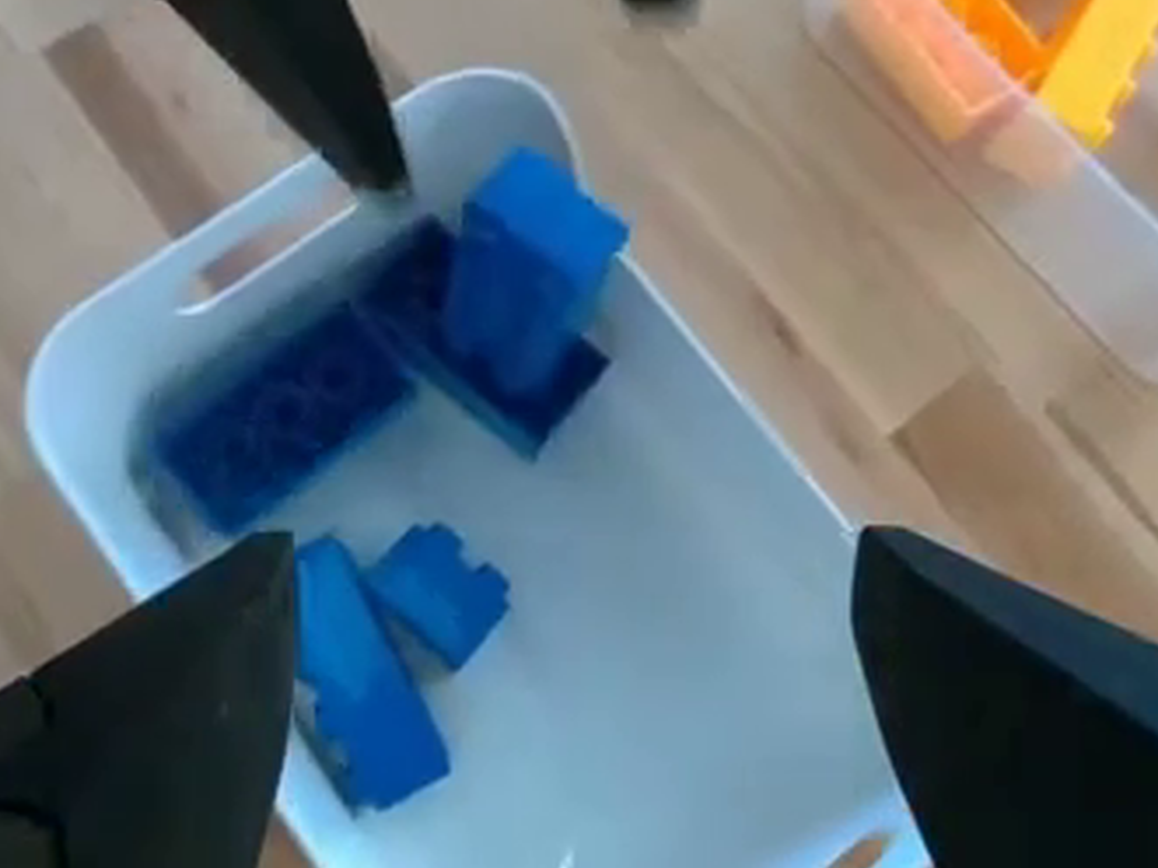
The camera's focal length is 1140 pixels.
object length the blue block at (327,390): 6.3 cm
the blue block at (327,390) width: 3.2 cm
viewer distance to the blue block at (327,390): 29.9 cm
